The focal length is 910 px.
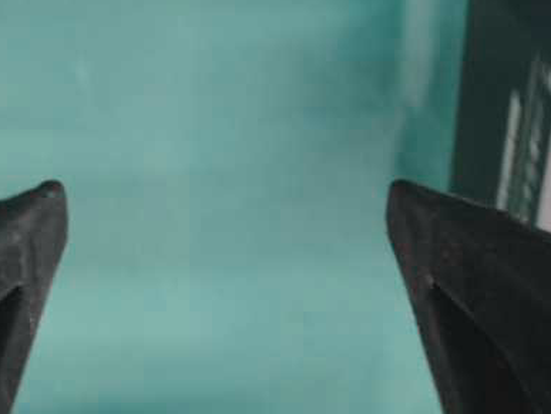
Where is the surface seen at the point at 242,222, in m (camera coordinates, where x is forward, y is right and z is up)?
(0.414, -0.015, -0.007)

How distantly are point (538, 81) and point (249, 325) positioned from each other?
196 millimetres

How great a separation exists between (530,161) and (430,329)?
197 mm

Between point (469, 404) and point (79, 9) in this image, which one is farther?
point (79, 9)

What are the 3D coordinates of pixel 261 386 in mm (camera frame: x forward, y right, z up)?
(473, -7, -92)

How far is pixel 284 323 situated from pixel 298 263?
0.037m

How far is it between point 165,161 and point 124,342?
0.104 meters

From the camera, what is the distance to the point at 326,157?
0.402 m

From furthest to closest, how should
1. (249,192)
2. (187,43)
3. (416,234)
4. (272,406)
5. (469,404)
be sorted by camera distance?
(272,406), (249,192), (187,43), (416,234), (469,404)

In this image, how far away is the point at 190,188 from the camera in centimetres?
39.8

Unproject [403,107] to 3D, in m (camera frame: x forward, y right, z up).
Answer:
(0.395, 0.055, 0.043)

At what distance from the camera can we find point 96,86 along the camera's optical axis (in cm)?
36.3

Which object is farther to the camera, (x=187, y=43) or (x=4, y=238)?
(x=187, y=43)

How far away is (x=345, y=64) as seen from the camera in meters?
0.377

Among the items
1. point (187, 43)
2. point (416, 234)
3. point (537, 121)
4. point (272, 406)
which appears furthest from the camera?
point (272, 406)

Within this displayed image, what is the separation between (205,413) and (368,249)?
0.412ft

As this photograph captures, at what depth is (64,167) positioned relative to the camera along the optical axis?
1.249 feet

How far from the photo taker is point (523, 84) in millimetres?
331

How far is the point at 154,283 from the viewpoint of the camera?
424 mm

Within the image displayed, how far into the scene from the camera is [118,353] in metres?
0.445

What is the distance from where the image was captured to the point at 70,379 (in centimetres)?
44.9

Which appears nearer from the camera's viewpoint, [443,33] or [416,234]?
[416,234]

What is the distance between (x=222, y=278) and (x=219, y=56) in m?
0.115
